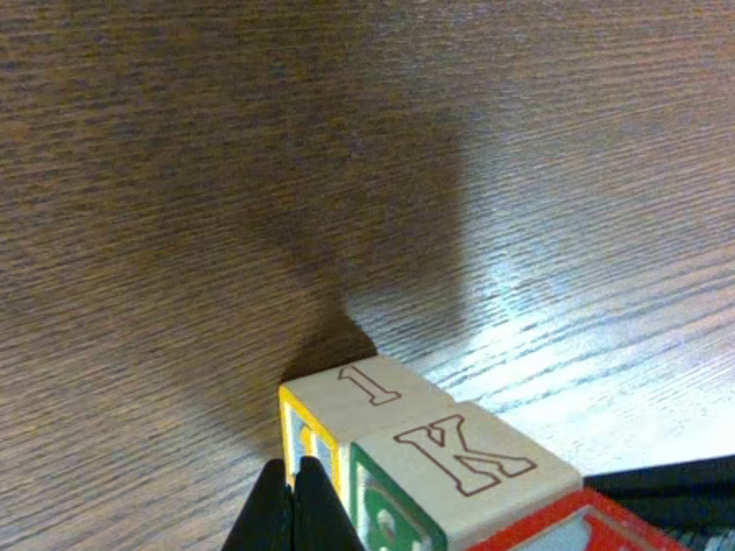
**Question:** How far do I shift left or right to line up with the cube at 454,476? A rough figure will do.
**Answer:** Right 3 centimeters.

